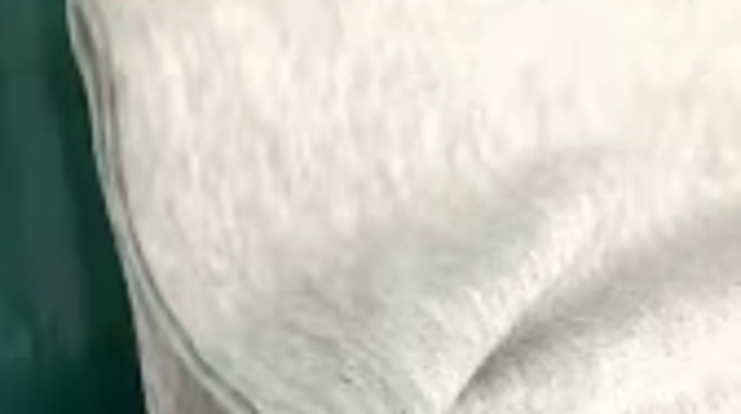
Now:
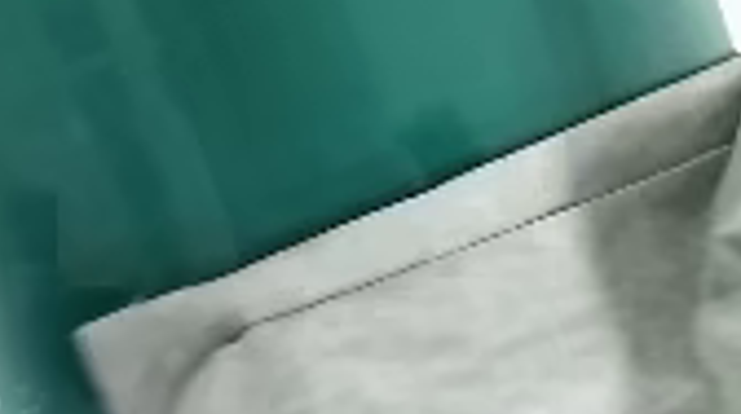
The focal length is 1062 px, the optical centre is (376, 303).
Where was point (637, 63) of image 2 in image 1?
out of view
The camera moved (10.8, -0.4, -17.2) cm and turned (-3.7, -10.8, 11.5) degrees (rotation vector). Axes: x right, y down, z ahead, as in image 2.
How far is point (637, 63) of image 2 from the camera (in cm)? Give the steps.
In image 1: out of view, so can't triangulate
Depth by eye ≈ 41.1 cm
